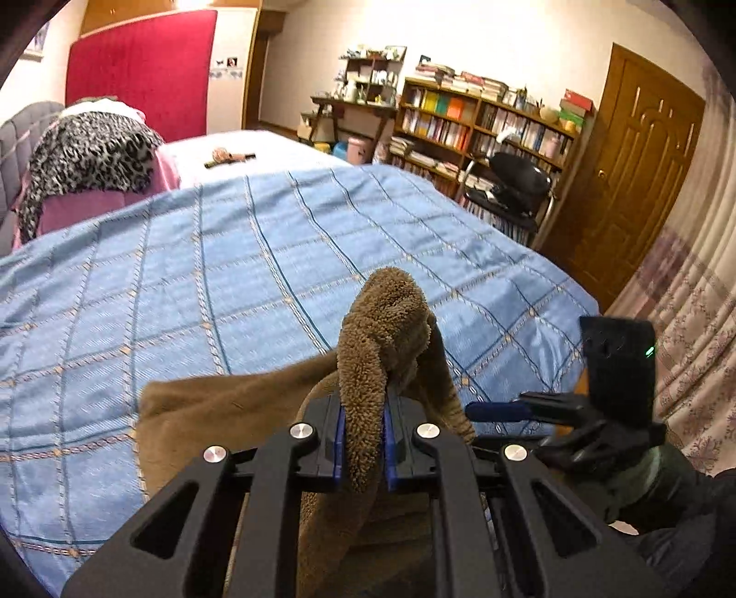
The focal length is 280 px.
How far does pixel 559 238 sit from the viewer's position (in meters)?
1.847

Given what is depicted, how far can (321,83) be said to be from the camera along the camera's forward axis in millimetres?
3079

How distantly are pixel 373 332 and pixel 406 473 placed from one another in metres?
0.066

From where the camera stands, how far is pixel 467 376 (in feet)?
1.118

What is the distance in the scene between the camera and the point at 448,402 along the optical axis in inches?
9.83

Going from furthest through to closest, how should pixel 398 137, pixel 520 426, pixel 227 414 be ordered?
pixel 398 137, pixel 520 426, pixel 227 414

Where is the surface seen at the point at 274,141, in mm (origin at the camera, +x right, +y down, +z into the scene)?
(-711, -1279, 1892)

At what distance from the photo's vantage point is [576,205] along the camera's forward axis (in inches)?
64.12

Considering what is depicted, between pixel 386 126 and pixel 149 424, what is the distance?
9.721 feet

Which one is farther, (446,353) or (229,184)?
(229,184)

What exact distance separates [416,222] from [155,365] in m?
0.625

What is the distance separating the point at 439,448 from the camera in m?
0.072

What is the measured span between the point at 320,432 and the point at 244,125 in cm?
432.8

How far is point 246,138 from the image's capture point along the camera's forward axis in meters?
1.941

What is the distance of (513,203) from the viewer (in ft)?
4.587

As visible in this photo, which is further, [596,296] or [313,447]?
[596,296]

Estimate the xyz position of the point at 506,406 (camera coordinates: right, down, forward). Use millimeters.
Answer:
(121, 88, 207)

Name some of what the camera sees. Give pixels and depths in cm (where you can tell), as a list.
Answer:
- blue checked bedspread [230,257]: 46.3 cm
- bookshelf [483,124]: 179.1 cm
- brown fleece pants [230,414]: 18.4 cm
- leopard-print blanket [88,152]
- floral curtain [690,345]
- wooden door [635,184]
